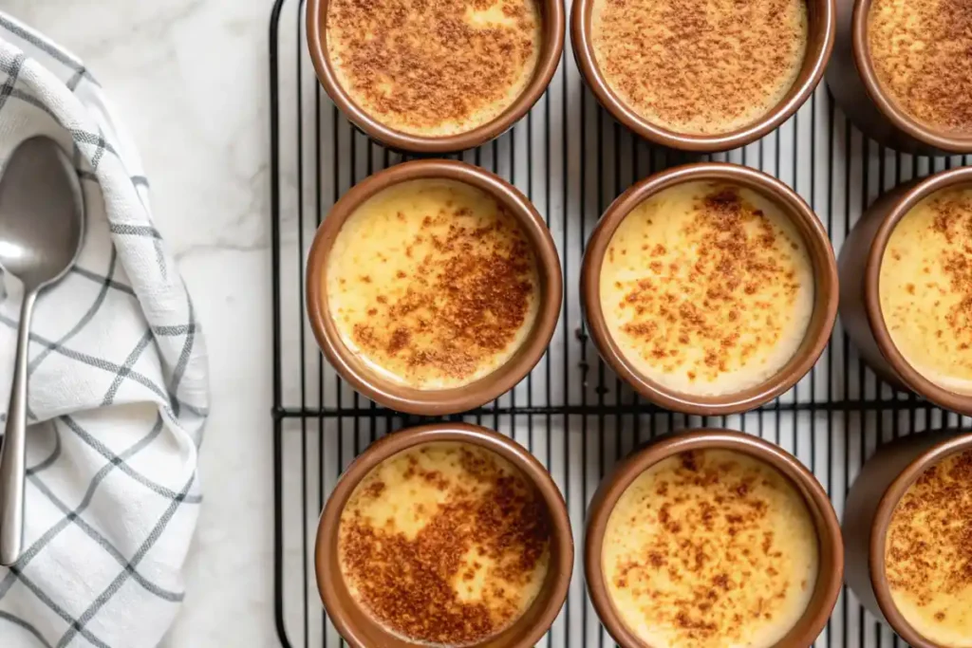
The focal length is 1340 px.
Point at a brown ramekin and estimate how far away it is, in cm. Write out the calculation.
Position in the image: (819, 298)
Endpoints: (580, 273), (835, 300)
Size in the image = √((835 - 580)² + (300 - 273)²) = 256 px
True size ≈ 8.3 cm
Depth = focal length · true size / size in the image = 1340 · 8.3 / 256 = 43.4 cm
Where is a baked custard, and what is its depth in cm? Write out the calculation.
Position in the image: (706, 288)
Endpoints: (637, 207), (778, 370)
Size in the image = √((778 - 637)² + (370 - 207)²) = 216 px
True size ≈ 7.2 cm
Depth = focal length · true size / size in the image = 1340 · 7.2 / 216 = 44.7 cm
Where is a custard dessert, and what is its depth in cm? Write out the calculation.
Position in the image: (433, 285)
Endpoints: (331, 248), (533, 322)
Size in the image = √((533 - 331)² + (322 - 248)²) = 215 px
True size ≈ 7.2 cm
Depth = focal length · true size / size in the image = 1340 · 7.2 / 215 = 44.9 cm
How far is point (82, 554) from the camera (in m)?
0.456
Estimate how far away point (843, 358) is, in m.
0.476
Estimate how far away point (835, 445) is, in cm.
47.8
